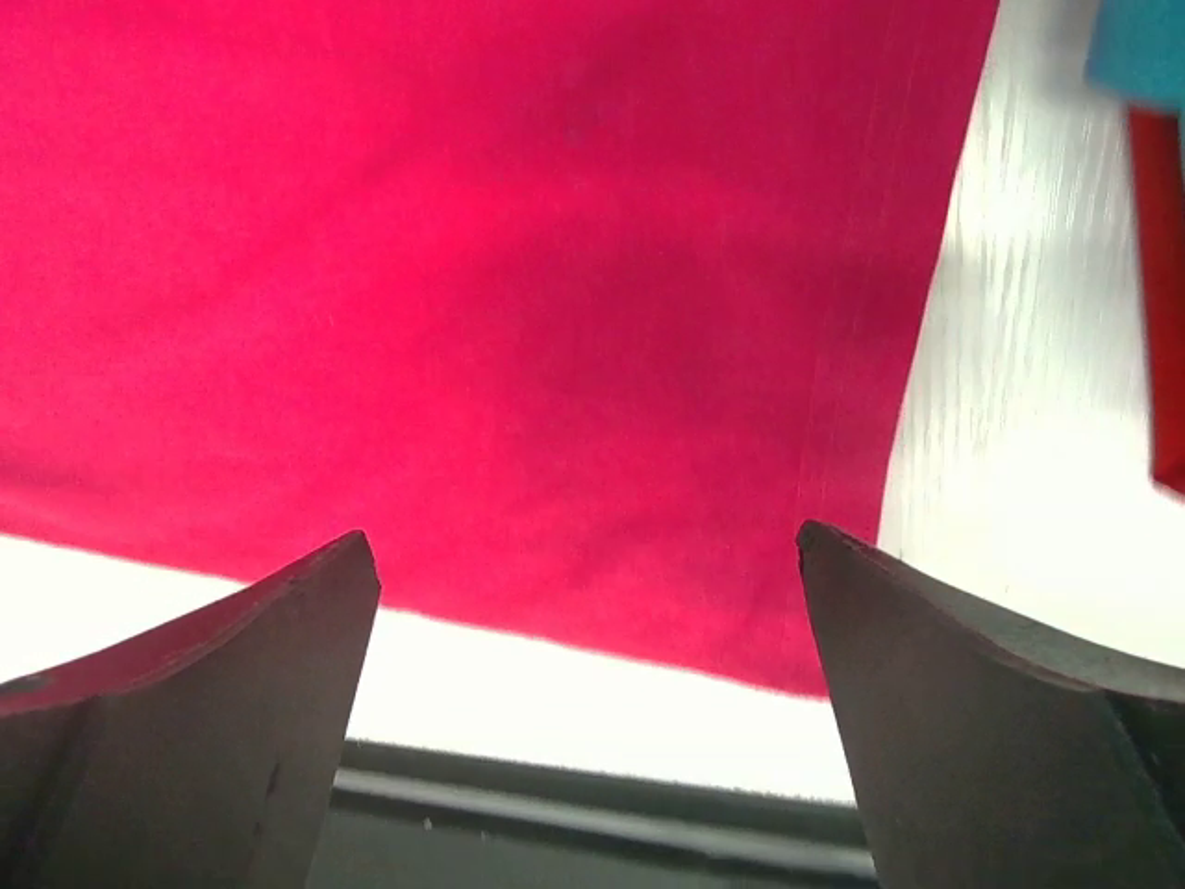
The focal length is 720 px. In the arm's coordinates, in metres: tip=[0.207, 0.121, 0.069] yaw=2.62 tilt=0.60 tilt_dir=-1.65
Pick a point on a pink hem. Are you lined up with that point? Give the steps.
Pink hem: pixel (519, 278)
Where the gripper would land if it went straight down: (654, 444)
Gap right in the picture ≈ -0.039 m
Gap up in the picture ≈ 0.046 m
Picture right, in the arm's axes = (cos(yaw), sin(yaw)) = (cos(2.62), sin(2.62)) = (-0.867, 0.498)
Picture up, in the arm's axes = (-sin(yaw), cos(yaw)) = (-0.498, -0.867)
Move = gap right × picture right + gap up × picture up = -0.039 × (-0.867, 0.498) + 0.046 × (-0.498, -0.867) = (0.011, -0.059) m
Goal = tip + move = (0.207, 0.121) + (0.011, -0.059) = (0.218, 0.062) m
Length of the move = √(0.011² + (-0.059)²) = 0.060 m
Lined up (within 0.02 m)? 0.060 ≥ 0.02, so no
